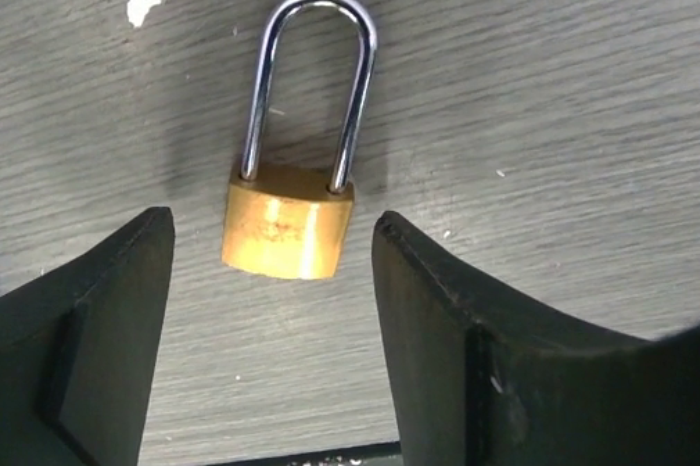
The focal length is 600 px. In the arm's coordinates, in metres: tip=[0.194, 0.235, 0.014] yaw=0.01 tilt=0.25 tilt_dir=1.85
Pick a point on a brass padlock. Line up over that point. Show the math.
Brass padlock: pixel (290, 203)
Where the gripper would land: (268, 224)
Gap right in the image ~ 0.006 m
Gap up in the image ~ 0.011 m
Image right, in the arm's axes = (cos(yaw), sin(yaw)) = (cos(0.01), sin(0.01)) = (1.000, 0.010)
Image up, in the arm's axes = (-sin(yaw), cos(yaw)) = (-0.010, 1.000)
Move = gap right * image right + gap up * image up = 0.006 * (1.000, 0.010) + 0.011 * (-0.010, 1.000) = (0.006, 0.011) m
Target = tip + move = (0.194, 0.235) + (0.006, 0.011) = (0.200, 0.246) m
Distance to move = sqrt(0.006**2 + 0.011**2) = 0.013 m
Lined up before the move (within 0.02 m)? 0.013 < 0.02, so yes
